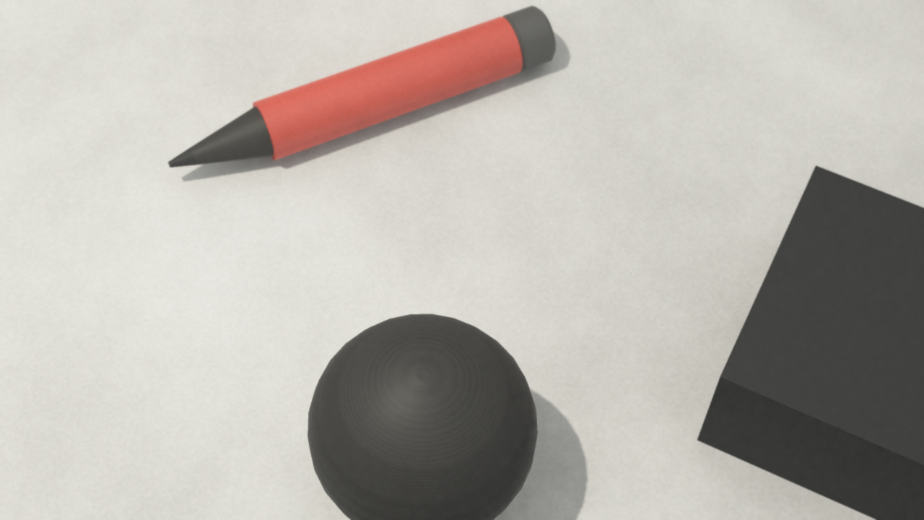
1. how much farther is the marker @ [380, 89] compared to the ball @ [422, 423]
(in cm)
7.0 cm
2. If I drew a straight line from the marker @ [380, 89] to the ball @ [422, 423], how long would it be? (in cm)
9.4 cm
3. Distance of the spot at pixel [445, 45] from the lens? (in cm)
31.4 cm
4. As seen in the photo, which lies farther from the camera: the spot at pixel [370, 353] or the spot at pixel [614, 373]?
The spot at pixel [614, 373]
